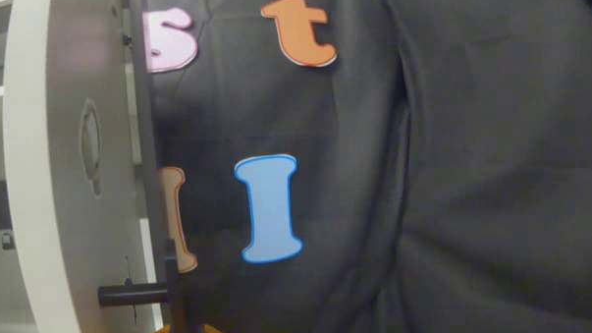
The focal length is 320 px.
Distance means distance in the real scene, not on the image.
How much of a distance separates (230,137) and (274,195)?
0.577 feet

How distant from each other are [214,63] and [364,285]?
0.707 metres

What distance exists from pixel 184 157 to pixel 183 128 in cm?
7.4

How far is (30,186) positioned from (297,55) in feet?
2.358

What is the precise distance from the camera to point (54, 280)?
65mm

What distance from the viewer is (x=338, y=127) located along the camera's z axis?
0.723 meters

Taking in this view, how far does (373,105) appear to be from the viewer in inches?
28.53

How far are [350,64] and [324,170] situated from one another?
11.79 inches

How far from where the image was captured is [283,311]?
0.712 m

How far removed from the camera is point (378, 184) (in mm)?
724

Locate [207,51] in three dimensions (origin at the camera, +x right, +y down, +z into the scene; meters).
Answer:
(-0.184, -0.308, 0.672)

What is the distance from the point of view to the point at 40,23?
0.216 ft

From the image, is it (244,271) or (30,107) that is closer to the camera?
(30,107)

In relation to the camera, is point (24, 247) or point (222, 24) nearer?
point (24, 247)

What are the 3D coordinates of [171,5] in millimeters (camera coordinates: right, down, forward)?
(-267, -471, 656)

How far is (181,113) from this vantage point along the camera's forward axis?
2.133 feet

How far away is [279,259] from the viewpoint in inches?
27.62

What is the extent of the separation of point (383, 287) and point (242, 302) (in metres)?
0.374

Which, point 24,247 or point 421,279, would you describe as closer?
point 24,247

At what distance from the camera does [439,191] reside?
26.20 inches

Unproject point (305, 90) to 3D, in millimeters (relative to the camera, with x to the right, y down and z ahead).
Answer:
(31, -196, 716)
